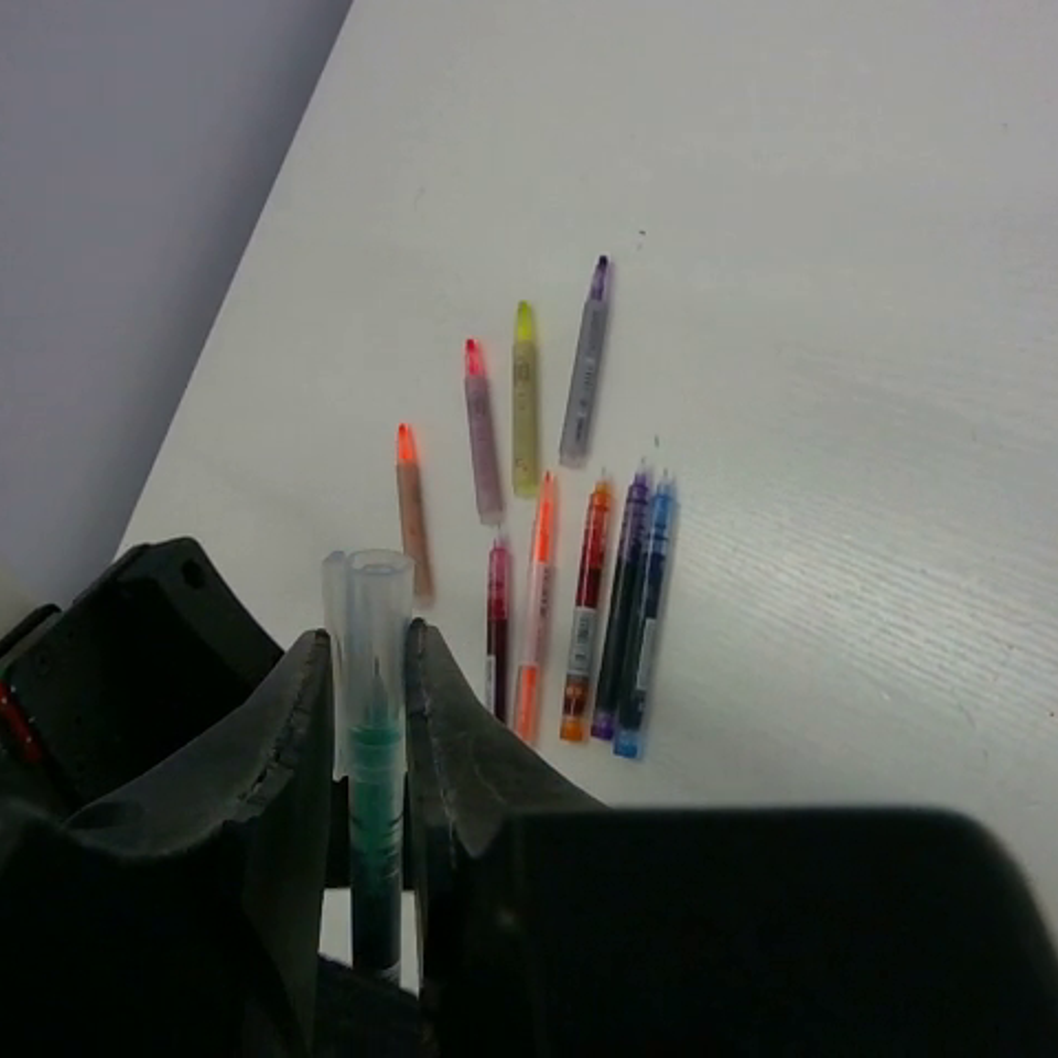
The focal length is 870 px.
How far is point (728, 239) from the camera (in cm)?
37.8
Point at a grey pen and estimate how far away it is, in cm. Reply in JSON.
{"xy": [578, 424], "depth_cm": 39.9}
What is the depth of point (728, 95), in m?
0.39
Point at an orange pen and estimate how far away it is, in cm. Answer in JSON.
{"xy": [538, 583], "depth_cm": 40.0}
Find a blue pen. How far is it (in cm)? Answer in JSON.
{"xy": [660, 512], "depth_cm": 36.5}
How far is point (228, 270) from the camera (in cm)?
67.5
